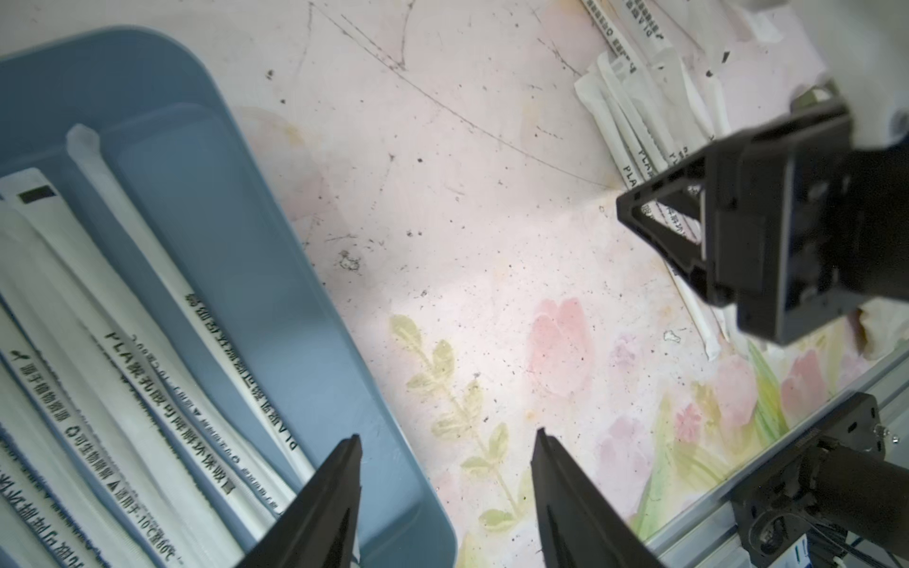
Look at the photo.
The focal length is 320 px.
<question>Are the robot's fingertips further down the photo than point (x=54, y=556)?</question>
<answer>no</answer>
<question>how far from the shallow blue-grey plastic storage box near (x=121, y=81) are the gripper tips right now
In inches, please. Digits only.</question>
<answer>7.4</answer>
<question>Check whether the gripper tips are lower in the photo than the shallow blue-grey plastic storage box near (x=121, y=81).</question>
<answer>yes</answer>
